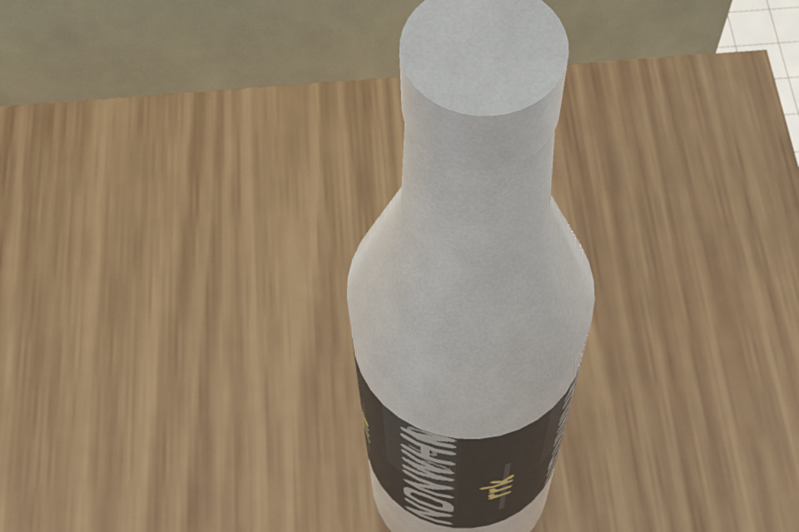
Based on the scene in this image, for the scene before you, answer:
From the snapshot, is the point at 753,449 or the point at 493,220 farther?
the point at 753,449

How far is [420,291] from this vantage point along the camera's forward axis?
0.890ft

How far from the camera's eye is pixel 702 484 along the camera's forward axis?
422 mm

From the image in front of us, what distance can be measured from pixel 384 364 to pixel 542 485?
0.103 m

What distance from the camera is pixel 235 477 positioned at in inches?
16.81

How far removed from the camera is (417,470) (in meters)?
0.340

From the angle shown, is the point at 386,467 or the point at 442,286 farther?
the point at 386,467

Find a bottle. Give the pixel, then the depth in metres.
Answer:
(471, 278), 0.264 metres

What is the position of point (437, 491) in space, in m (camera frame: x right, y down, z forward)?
(0.011, 0.063, 0.349)

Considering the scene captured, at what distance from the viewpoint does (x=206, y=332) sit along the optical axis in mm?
454

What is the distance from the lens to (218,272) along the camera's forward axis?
0.465 m

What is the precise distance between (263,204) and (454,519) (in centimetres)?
16.2

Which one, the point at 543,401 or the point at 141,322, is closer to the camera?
the point at 543,401

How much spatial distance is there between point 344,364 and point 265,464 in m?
0.046

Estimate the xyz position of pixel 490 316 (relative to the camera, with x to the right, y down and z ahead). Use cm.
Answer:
(2.0, 1.1, 27.1)

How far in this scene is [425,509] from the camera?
1.204 ft

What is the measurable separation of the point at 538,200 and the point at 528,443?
95mm

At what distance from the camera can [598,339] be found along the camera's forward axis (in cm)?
44.8
